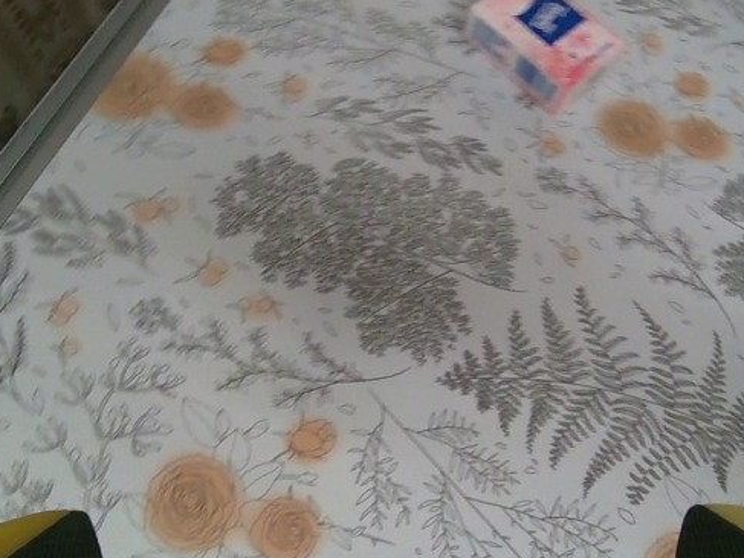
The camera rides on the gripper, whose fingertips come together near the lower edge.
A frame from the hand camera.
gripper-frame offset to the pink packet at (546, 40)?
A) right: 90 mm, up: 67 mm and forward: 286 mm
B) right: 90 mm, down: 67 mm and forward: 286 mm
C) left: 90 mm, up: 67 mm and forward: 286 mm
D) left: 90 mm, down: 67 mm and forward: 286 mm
A
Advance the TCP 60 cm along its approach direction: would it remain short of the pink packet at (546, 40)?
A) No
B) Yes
A
